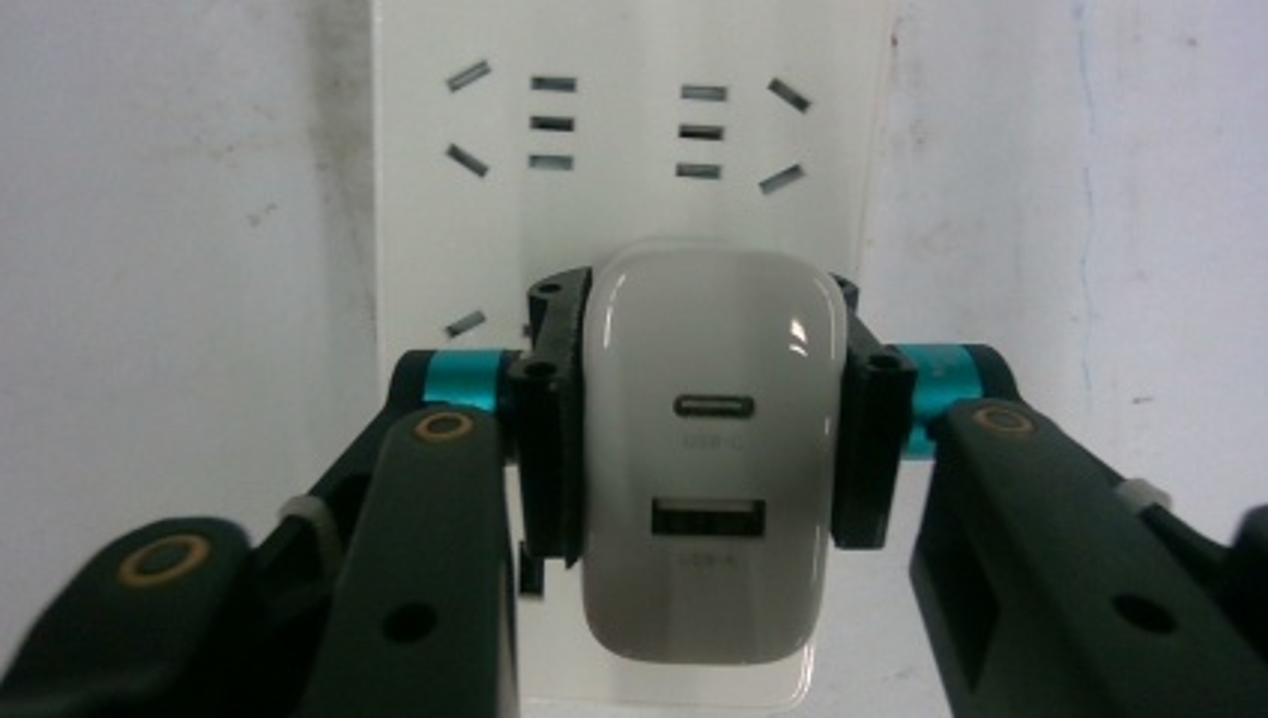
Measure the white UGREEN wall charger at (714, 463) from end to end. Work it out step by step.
Actual size: about 6.0 cm
Edge pixels: (714, 246), (714, 662)
Size in the image = 662 - 246 = 416 px
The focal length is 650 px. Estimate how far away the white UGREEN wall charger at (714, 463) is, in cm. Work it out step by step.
Depth = focal length * actual size / size in the image = 650 * 6.0 / 416 = 9.4 cm
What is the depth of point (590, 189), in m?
0.110
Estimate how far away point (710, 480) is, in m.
0.090
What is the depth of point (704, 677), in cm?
11.4
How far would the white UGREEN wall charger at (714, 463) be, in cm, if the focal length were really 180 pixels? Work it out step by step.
Depth = focal length * actual size / size in the image = 180 * 6.0 / 416 = 2.6 cm
